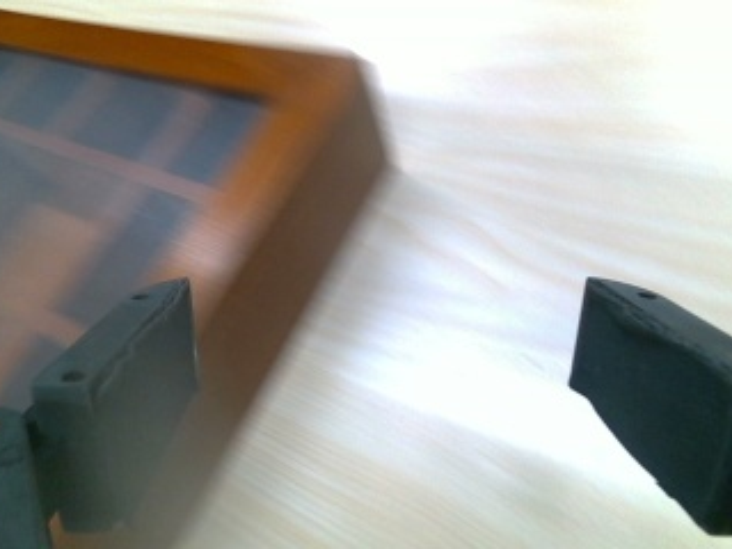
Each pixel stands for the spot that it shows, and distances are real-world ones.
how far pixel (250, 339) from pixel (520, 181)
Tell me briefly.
From pixel (250, 339) to pixel (520, 181) it is 124 mm.
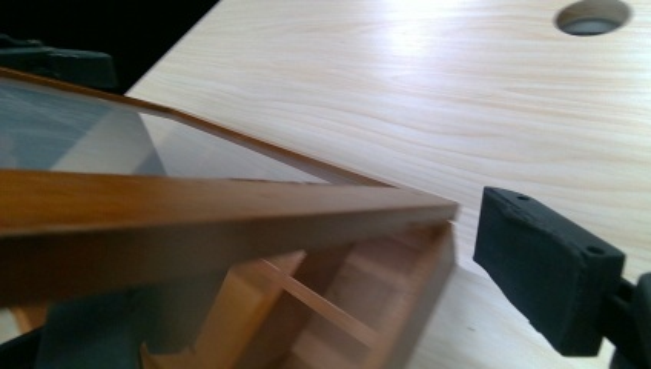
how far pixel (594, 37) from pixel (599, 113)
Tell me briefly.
From pixel (594, 37) to pixel (599, 113) it is 81 mm.
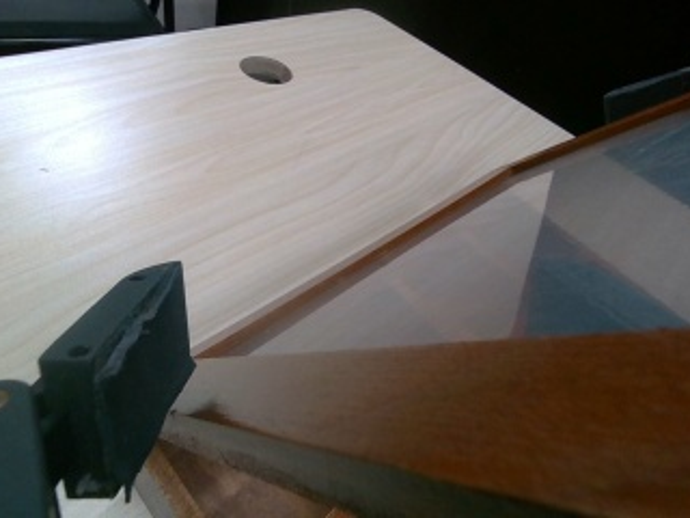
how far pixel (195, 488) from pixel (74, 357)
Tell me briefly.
From pixel (195, 488) to pixel (74, 357) it is 136 mm.
